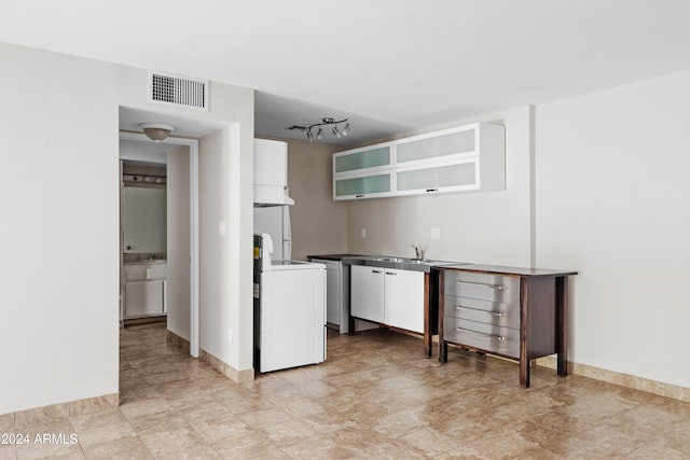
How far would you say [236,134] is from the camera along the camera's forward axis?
400 centimetres

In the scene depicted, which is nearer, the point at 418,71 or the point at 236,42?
the point at 236,42

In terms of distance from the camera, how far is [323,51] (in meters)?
3.17

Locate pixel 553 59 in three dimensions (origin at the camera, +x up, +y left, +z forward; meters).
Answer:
(1.14, -1.40, 3.32)

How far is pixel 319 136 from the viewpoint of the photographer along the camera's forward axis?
579 cm

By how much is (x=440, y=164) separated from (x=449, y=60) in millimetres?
1590

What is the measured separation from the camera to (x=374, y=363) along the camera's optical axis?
4.55 metres

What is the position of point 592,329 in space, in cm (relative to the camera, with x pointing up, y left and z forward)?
(-82, -205, 411)

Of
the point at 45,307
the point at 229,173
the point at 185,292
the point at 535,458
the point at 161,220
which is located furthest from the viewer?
the point at 161,220

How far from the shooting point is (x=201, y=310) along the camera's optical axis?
15.5ft

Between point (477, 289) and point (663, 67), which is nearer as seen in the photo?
point (663, 67)

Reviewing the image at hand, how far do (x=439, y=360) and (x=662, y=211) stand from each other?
219cm

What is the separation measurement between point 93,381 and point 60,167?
1.43 meters

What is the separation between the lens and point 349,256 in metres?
5.91

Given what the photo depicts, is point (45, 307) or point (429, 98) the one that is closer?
point (45, 307)

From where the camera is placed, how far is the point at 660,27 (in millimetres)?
2791

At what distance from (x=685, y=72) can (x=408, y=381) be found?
3.08m

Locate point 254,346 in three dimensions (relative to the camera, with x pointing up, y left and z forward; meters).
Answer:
(-1.03, 0.80, 4.39)

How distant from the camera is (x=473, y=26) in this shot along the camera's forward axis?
279 cm

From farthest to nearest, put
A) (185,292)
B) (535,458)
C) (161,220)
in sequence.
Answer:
1. (161,220)
2. (185,292)
3. (535,458)

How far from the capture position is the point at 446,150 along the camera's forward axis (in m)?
4.82

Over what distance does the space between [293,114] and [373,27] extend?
2.20 meters

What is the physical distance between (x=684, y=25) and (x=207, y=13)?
262 cm
